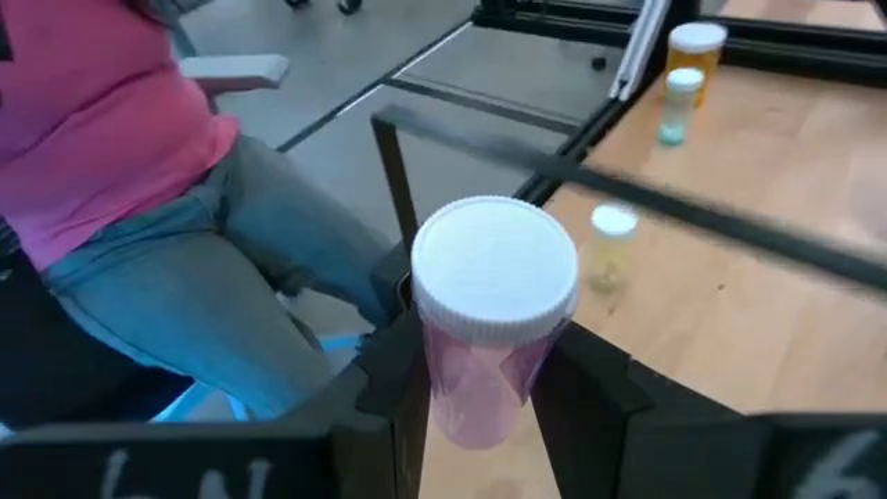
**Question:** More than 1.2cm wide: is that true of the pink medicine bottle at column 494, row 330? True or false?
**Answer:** True

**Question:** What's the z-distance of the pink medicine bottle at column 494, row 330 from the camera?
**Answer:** 6.8cm

